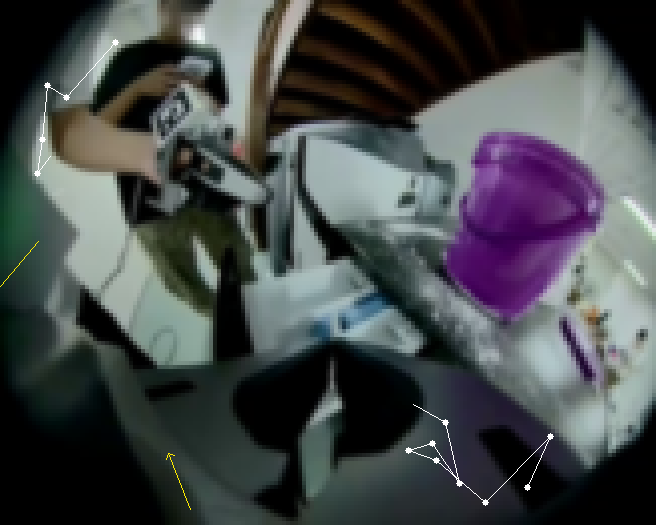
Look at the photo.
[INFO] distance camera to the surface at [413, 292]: 0.134 m
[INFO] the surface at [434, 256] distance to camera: 0.200 m
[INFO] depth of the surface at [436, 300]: 0.127 m
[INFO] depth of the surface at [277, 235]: 0.743 m
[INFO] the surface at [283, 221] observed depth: 0.647 m
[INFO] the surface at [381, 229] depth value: 0.251 m
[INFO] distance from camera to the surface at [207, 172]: 0.133 m
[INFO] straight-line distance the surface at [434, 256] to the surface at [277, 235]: 0.697 m
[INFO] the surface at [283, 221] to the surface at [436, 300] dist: 0.642 m
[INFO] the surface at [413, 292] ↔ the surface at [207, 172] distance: 0.254 m
